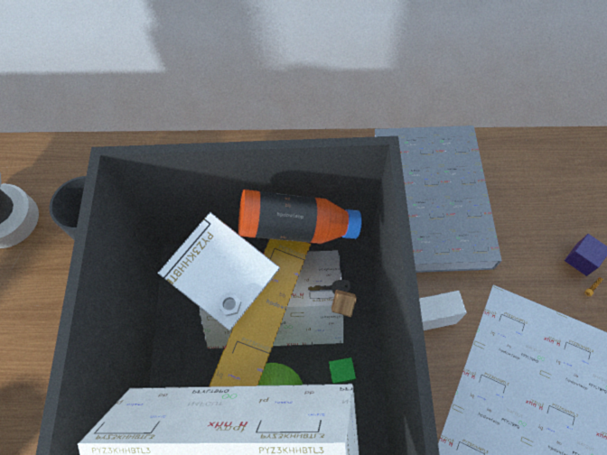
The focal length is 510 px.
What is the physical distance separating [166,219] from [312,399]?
0.331 metres

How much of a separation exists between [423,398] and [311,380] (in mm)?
240

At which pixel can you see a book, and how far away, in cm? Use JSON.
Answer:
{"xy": [446, 199], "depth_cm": 67.7}

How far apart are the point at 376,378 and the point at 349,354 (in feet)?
0.141

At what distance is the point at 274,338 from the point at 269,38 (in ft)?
2.068

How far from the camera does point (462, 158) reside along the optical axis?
0.704m

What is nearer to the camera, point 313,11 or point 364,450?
point 364,450

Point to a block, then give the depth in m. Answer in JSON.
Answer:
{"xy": [343, 303], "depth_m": 0.526}

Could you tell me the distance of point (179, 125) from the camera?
1188mm

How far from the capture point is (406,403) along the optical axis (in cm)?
45.3

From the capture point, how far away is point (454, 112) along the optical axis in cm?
113.3

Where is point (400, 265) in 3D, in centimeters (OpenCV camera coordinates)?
(8.7, 3.4, 45.4)

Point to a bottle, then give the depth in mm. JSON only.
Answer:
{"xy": [294, 218], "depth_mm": 503}

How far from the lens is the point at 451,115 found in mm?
1142

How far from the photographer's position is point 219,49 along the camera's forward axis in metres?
0.970

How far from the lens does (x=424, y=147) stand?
2.340 ft

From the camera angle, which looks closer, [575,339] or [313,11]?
[575,339]

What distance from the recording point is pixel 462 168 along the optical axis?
697 mm

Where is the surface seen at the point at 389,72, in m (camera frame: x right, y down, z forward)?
(0.174, -0.313, 1.021)

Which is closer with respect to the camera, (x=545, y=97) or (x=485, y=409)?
(x=485, y=409)

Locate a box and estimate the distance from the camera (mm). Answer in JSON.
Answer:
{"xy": [261, 320], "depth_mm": 521}
